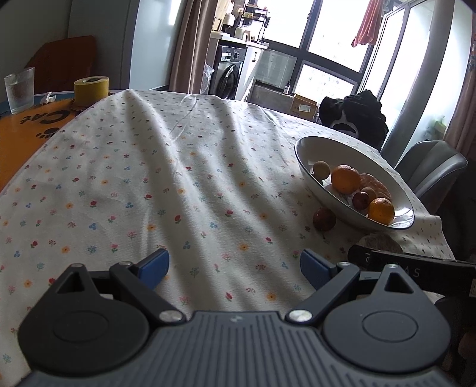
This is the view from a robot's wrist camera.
depth of the small dark red fruit located at <324, 218>	21.5cm
the small dark red fruit located at <324, 218> width	2.5cm
measured distance the yellow tape roll located at <91, 89> to the small dark red fruit located at <324, 218>	46.6cm
the yellow tape roll located at <91, 89> distance from viewpoint	33.6cm
